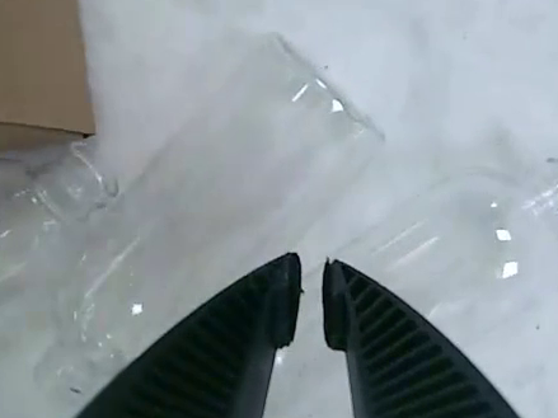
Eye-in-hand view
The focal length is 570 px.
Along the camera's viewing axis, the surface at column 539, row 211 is 16.6 cm out.
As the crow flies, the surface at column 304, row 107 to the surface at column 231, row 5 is 3.9 cm.
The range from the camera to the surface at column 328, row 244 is 17.8 cm.
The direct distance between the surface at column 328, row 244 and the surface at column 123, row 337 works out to 7.3 cm.
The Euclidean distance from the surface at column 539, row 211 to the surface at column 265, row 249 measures 8.5 cm.
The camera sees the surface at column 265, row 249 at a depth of 18.2 cm.
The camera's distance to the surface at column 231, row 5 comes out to 18.1 cm.
